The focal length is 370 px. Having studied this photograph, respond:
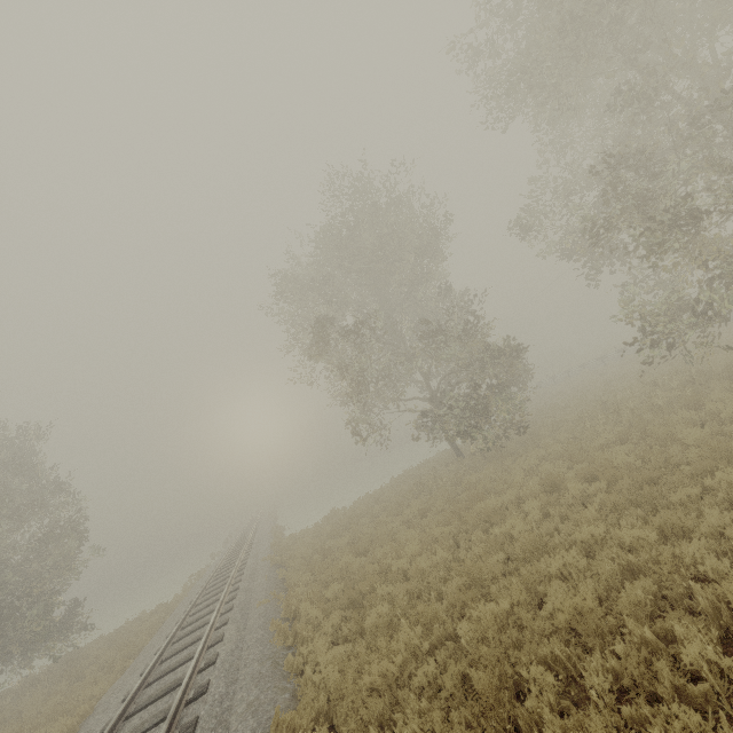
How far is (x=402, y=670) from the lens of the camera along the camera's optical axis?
6.00 m

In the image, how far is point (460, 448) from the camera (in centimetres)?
2347

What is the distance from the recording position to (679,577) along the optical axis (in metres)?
4.96

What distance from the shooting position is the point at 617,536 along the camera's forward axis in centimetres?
656

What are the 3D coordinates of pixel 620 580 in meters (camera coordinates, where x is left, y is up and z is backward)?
(-3.87, -3.26, -5.59)

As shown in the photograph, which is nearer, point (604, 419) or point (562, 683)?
point (562, 683)

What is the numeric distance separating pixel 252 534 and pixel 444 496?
26.4 meters

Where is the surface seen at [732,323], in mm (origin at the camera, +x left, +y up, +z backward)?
(-20374, 2391, -20406)

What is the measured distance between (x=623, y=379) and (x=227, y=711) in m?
21.8

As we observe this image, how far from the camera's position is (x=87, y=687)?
12305 millimetres

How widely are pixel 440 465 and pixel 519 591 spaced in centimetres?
1664

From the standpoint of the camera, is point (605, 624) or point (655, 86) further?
point (655, 86)

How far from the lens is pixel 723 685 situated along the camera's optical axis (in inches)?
148

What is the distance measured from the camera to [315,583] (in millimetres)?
12109

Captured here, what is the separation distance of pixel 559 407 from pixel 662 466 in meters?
13.9

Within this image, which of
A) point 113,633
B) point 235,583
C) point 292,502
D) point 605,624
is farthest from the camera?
point 292,502

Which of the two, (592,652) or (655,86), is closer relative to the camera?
(592,652)

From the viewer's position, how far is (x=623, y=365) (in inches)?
1005

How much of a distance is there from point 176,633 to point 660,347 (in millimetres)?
19700

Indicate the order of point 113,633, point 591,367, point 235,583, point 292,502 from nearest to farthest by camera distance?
point 235,583, point 113,633, point 591,367, point 292,502

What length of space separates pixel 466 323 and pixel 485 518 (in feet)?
31.4

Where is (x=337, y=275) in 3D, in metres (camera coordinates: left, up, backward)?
(1.78, 5.55, -22.34)
